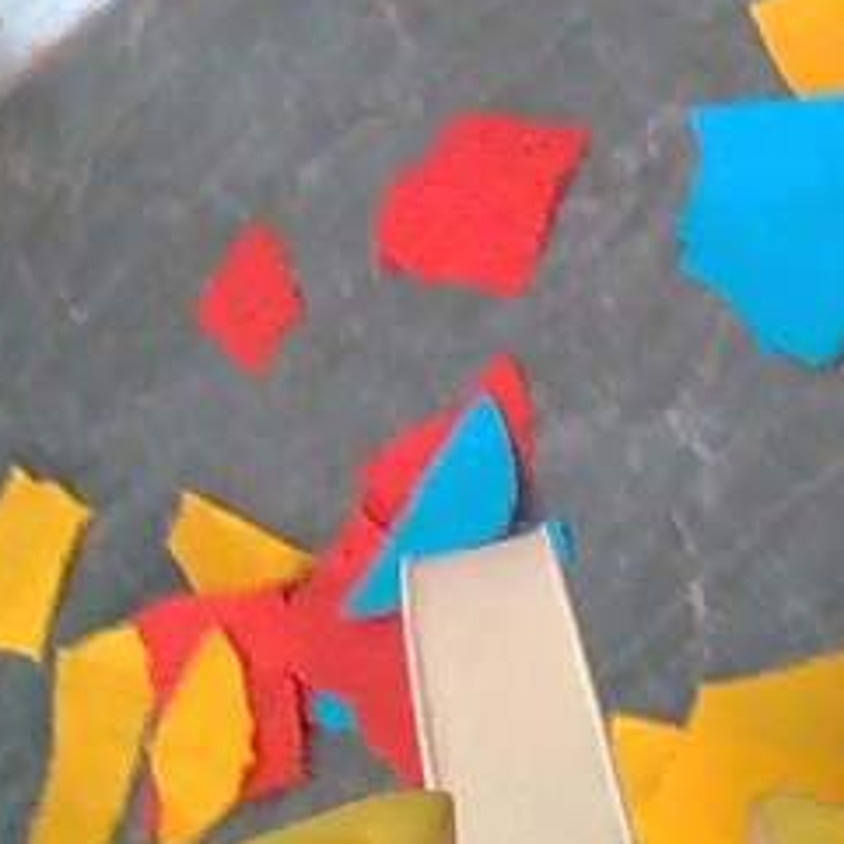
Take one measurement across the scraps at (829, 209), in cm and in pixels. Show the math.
Real size ≈ 6.7 cm
Edge pixels: (829, 96), (829, 362)
Size in the image = 362 - 96 = 266 px
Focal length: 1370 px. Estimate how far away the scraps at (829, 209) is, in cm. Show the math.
Distance from the camera = focal length * real size / size in the image = 1370 * 6.7 / 266 = 34.5 cm
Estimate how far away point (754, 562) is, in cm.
31.1
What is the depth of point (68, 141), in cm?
55.7
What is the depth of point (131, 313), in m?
0.490
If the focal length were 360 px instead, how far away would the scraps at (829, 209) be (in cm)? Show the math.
Distance from the camera = focal length * real size / size in the image = 360 * 6.7 / 266 = 9.1 cm
